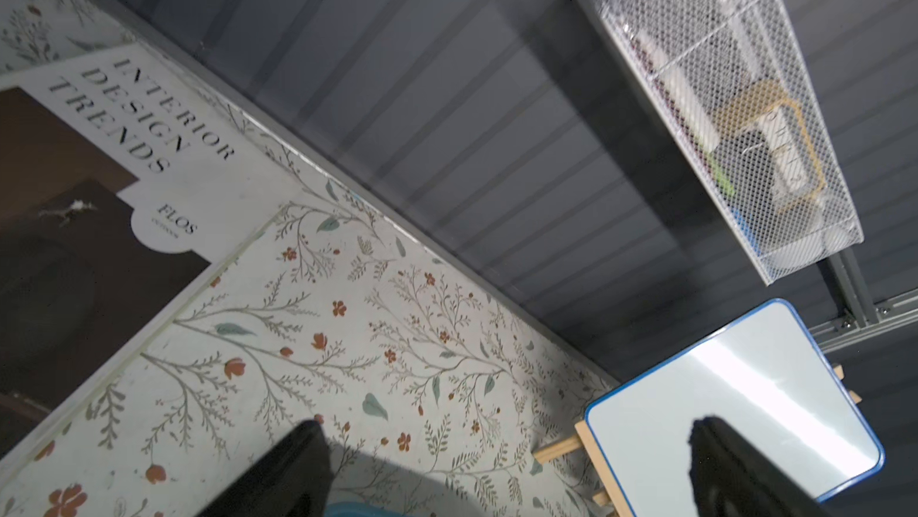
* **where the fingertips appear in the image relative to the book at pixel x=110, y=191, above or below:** Below.
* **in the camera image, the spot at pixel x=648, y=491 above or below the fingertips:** Below.
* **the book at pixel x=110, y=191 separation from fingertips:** 32.3 cm.
